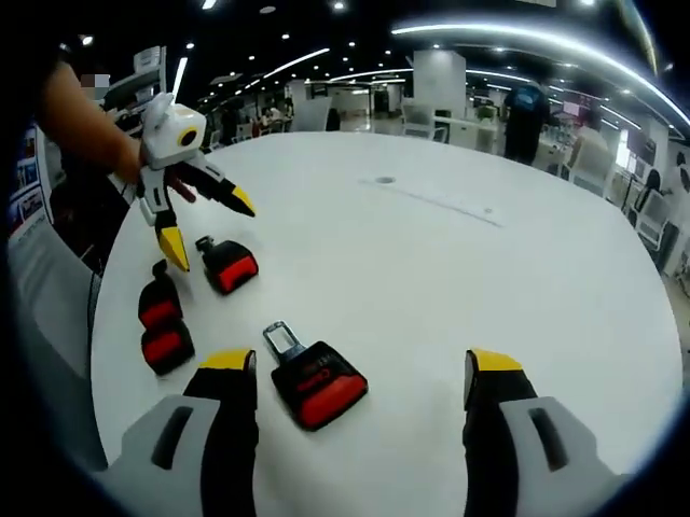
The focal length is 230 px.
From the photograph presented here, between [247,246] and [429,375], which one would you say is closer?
[429,375]

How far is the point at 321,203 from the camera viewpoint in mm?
400

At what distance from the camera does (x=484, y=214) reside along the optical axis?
0.346 metres

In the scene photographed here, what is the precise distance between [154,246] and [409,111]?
2.906m

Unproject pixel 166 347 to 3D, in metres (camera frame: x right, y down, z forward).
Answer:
(-0.156, 0.077, 0.134)

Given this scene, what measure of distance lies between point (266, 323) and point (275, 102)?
6334 millimetres

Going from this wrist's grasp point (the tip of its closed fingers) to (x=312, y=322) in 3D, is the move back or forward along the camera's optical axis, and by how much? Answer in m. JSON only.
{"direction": "forward", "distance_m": 0.066}

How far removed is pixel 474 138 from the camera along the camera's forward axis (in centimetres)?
219.8

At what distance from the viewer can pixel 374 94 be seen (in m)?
4.794

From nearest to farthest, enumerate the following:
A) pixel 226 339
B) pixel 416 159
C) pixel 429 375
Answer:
pixel 429 375 < pixel 226 339 < pixel 416 159

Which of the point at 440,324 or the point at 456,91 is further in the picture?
the point at 456,91

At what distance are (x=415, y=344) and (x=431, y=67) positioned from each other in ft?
17.488

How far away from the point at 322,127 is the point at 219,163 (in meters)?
0.866

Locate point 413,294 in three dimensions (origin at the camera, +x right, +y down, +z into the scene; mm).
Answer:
(60, 37, 213)

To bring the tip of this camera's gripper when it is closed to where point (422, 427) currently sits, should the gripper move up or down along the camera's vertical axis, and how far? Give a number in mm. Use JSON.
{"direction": "down", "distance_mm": 49}

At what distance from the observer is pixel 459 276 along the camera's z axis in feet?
0.749

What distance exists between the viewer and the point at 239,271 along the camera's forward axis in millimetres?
221

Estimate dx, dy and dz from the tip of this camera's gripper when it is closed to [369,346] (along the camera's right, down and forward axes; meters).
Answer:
(0.010, 0.009, 0.044)

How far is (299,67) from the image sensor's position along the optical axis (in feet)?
14.550

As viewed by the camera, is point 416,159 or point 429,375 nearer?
point 429,375

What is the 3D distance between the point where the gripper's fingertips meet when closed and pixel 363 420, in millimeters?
46

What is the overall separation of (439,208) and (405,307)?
235mm

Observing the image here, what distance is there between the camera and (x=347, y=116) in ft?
16.343

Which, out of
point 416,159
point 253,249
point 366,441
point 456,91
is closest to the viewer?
point 366,441

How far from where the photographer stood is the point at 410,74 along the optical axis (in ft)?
13.654

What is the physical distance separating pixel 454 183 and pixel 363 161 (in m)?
0.285

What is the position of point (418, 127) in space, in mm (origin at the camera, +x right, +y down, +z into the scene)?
(789, -1499, 2285)
